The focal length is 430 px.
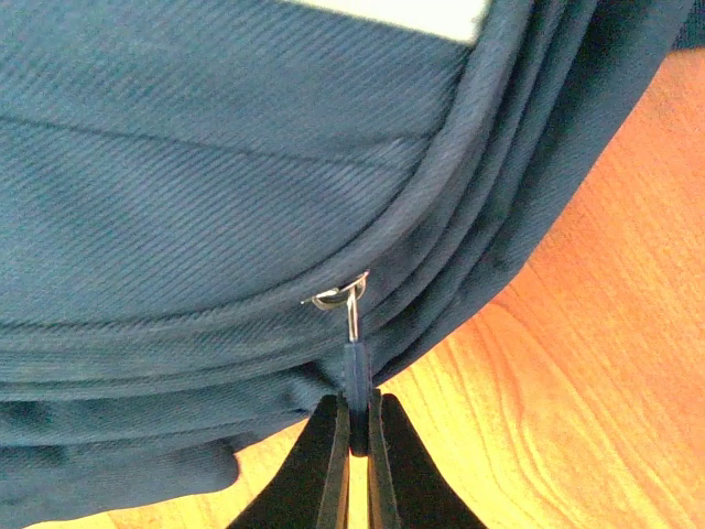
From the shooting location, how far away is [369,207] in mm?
89

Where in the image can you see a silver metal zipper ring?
[342, 295]

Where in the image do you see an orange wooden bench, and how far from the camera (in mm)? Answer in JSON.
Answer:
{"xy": [574, 364], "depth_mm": 162}

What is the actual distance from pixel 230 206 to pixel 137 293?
1.08 inches

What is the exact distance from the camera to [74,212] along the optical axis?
3.19 inches

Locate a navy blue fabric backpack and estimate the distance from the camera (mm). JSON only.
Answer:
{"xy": [198, 164], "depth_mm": 83}

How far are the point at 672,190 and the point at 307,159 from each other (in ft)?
0.462

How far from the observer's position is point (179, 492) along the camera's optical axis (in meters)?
0.165

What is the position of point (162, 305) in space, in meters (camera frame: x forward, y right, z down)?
(0.092, -0.041, 0.009)

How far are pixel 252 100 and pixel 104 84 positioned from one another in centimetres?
2.5

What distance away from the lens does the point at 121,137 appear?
0.257ft

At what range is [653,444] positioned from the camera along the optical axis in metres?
0.167

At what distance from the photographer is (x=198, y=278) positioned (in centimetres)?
8.9

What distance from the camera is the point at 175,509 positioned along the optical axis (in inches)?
6.61

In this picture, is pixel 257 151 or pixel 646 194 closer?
pixel 257 151

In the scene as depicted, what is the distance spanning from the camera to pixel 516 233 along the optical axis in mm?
140

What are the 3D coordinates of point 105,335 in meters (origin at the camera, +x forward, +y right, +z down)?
(0.093, -0.054, 0.016)

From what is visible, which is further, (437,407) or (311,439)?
(437,407)

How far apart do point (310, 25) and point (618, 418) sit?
175 millimetres

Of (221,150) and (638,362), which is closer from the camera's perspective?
(221,150)
